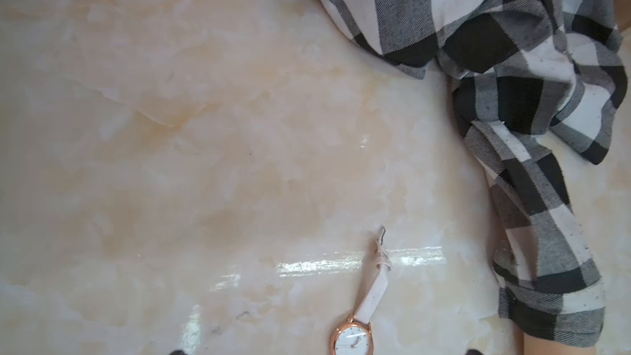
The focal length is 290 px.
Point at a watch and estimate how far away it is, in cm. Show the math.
Position in the image: (351, 340)
Edges: (330, 340), (373, 349)
Size in pixels = √((373 - 330)² + (349 - 340)²) = 44 px
True size ≈ 3.2 cm
Depth = focal length × true size / size in pixels = 290 × 3.2 / 44 = 21.1 cm
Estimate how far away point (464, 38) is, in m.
0.209
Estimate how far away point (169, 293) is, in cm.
17.9
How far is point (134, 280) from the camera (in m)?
0.176
